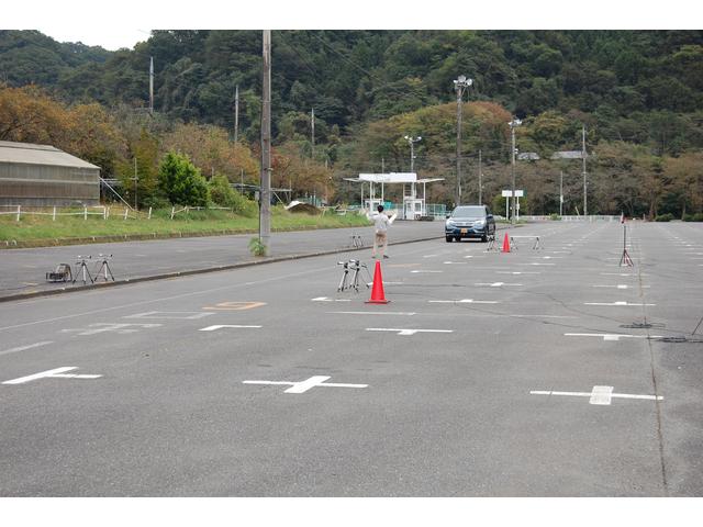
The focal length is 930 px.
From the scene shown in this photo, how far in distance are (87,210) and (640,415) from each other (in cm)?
4898

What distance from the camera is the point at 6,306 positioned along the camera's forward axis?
16828 millimetres

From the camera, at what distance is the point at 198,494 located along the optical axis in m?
5.54

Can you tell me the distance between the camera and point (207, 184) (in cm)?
6419

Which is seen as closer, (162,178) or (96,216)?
(96,216)

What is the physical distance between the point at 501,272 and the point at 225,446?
18479 millimetres

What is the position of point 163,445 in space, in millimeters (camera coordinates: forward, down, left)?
(6746, 1314, 1362)

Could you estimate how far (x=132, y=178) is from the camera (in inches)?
2405

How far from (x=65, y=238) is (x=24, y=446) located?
34839mm

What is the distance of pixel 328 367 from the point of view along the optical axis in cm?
1007

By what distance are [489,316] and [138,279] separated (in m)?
10.2

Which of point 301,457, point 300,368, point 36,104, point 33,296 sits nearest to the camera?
point 301,457

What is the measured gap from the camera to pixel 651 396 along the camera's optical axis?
8.48 m

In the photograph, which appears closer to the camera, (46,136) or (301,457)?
(301,457)

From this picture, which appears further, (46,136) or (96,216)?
(46,136)

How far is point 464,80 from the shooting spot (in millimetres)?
58438

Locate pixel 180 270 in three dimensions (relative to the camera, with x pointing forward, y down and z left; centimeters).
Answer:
(2448, 19, 448)

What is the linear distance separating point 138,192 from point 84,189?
215 inches

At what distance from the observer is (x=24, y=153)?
53.1 metres

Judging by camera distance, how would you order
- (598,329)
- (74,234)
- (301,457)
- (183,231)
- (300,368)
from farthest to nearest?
(183,231), (74,234), (598,329), (300,368), (301,457)

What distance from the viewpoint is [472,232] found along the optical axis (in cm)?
4384

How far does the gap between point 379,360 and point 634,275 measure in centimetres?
1501

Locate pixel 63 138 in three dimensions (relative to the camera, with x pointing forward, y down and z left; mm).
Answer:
(65375, -8733, 20196)
